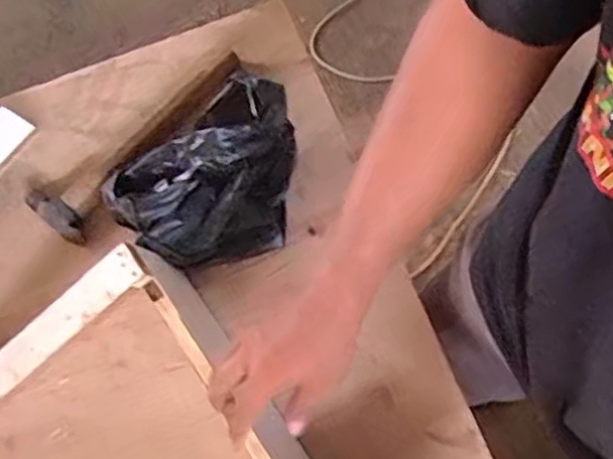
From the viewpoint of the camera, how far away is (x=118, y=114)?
879 millimetres

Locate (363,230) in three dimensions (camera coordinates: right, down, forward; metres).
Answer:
(0.043, 0.000, 0.528)

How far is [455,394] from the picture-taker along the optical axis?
68.5 centimetres

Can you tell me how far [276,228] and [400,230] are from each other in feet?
0.880

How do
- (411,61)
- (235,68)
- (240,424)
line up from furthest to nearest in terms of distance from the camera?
1. (235,68)
2. (240,424)
3. (411,61)

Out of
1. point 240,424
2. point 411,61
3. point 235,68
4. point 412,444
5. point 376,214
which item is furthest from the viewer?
point 235,68

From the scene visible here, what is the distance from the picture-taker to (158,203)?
2.427ft

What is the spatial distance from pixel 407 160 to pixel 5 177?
0.537m

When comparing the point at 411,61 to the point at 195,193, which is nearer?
the point at 411,61

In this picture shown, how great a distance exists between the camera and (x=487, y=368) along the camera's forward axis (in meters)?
0.784

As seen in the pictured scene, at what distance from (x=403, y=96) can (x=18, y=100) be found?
585 millimetres

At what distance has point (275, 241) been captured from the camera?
77.6 centimetres

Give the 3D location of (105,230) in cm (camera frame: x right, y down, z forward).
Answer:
(-22.6, 0.1, 80.3)

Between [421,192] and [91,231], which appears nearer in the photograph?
[421,192]

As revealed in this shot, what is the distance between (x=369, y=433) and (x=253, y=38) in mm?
498

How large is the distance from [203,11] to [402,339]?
4.230ft

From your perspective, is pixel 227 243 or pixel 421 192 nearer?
pixel 421 192

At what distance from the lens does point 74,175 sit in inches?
32.70

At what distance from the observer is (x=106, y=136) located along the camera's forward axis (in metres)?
0.876

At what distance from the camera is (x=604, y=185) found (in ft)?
1.123

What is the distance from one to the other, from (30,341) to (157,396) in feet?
0.442

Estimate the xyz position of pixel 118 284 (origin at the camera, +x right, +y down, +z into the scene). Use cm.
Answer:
(-18.0, 5.3, 68.4)

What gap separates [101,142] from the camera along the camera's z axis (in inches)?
34.42
